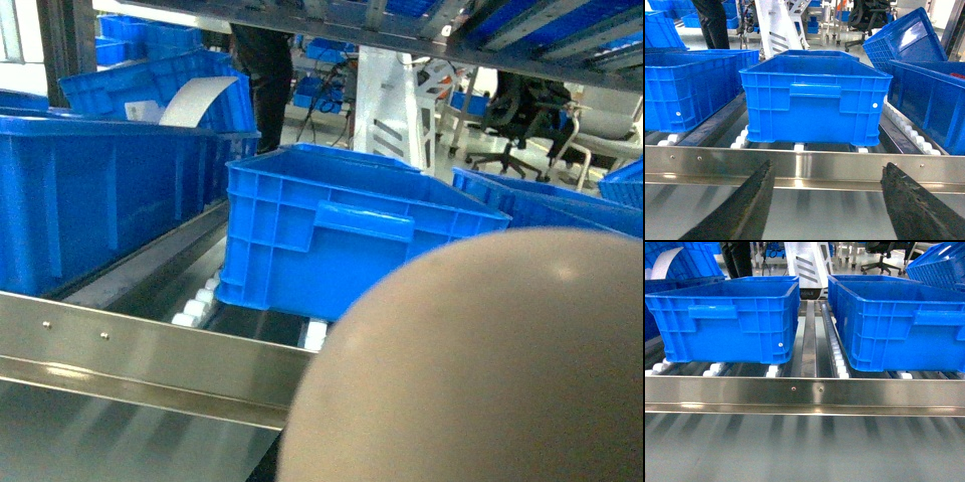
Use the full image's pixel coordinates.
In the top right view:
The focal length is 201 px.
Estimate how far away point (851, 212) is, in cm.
69.1
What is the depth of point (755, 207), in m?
0.07
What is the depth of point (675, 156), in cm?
42.3
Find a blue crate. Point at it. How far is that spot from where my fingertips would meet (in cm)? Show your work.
Where the fingertips would meet: at (826, 169), depth ≈ 10.1 cm
Blue crate: at (812, 100), depth ≈ 42.1 cm
Forward = object depth - fingertip depth = 42.1 - 10.1 = 32.0 cm
Right of the fingertips ≈ 0.0 cm
Down from the fingertips ≈ -7.3 cm
Distance = sqrt(forward^2 + right^2 + down^2) = sqrt(32.0^2 + 0.0^2 + (-7.3)^2) = 32.8 cm
